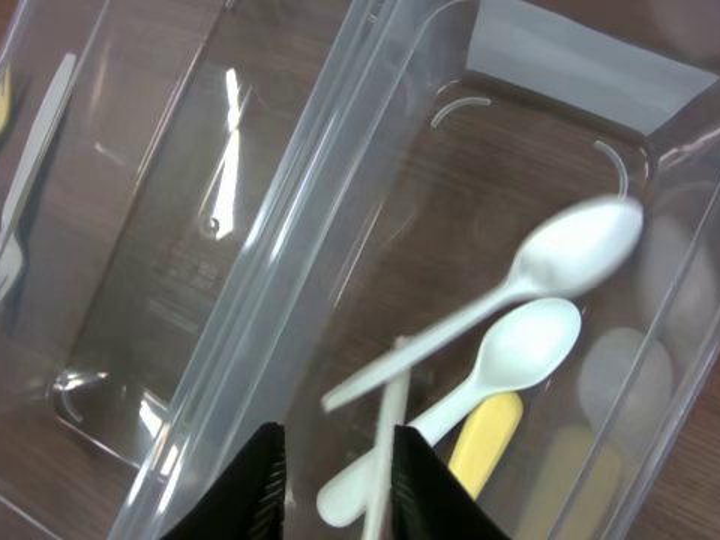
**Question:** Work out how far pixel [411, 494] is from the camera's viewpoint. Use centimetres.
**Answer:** 7.0

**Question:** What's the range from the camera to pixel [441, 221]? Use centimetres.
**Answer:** 25.3

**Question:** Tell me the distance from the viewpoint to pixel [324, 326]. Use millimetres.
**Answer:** 260

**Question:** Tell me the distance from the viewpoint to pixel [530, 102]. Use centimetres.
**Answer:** 24.7

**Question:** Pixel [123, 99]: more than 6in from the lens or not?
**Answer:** Yes.

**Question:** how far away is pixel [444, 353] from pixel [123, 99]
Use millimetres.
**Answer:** 237

